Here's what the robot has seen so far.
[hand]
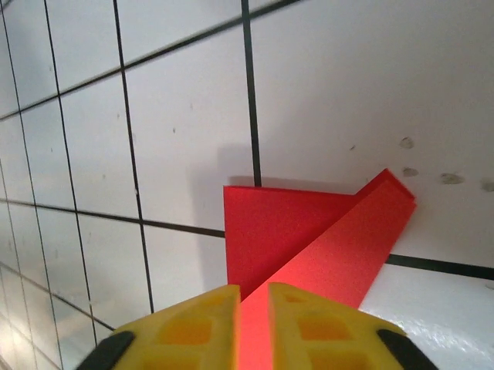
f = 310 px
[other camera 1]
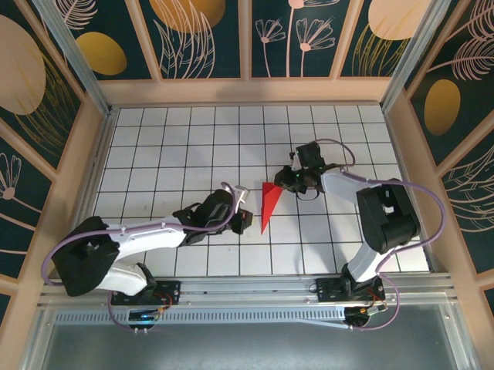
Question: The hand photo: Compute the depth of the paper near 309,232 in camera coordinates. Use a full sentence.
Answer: From the lens, the paper near 309,232 is about 12.0 cm away.

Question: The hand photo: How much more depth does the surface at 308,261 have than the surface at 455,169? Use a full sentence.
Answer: From the viewpoint, the surface at 308,261 is farther than the surface at 455,169 by approximately 2.1 cm.

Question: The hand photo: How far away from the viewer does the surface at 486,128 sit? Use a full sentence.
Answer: Along the camera's viewing axis, the surface at 486,128 is 8.8 cm out.

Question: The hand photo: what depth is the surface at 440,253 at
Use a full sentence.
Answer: The z-distance from the camera to the surface at 440,253 is 10.0 cm.

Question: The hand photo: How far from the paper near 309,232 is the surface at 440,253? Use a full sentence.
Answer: Taking depth into account, the surface at 440,253 and the paper near 309,232 are 4.5 cm apart.

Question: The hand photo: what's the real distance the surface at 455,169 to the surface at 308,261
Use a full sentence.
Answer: distance from the surface at 455,169 to the surface at 308,261 is roughly 5.8 cm

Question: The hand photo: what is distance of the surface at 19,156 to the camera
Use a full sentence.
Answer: The estimated depth of the surface at 19,156 from the camera is 33.7 cm.

